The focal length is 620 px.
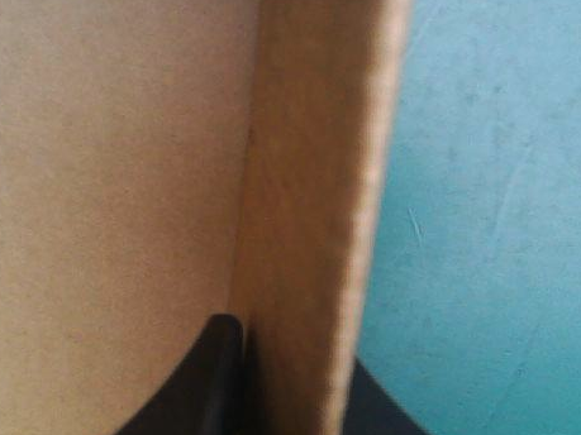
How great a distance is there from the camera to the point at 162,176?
0.17 metres

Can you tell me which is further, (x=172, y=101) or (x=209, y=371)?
(x=172, y=101)

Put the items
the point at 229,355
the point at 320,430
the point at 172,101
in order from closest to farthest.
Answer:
the point at 320,430, the point at 229,355, the point at 172,101

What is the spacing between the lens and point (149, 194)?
176 millimetres

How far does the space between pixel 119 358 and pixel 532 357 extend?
123 millimetres

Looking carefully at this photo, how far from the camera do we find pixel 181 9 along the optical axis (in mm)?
164

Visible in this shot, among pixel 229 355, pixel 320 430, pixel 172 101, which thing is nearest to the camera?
pixel 320 430

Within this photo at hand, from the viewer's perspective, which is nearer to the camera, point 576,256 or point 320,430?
point 320,430

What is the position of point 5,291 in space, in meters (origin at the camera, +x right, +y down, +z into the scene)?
(-0.084, 0.022, 0.183)

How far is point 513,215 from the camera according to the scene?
7.06 inches

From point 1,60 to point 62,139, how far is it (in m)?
0.03

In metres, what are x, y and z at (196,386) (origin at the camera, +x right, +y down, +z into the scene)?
(-0.014, 0.024, 0.091)

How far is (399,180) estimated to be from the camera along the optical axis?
0.18 metres

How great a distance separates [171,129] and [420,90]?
69 mm

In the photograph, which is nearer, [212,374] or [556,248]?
[212,374]

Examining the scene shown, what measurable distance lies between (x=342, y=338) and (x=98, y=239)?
0.406ft

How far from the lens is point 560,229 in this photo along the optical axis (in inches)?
7.10

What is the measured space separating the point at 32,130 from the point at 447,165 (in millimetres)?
116

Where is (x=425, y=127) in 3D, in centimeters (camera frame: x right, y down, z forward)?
(3.7, -2.5, 17.3)

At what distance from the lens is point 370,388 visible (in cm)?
9.3

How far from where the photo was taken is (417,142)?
174 mm

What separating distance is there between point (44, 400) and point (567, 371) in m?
0.16

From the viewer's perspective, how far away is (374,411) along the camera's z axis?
8.7 cm
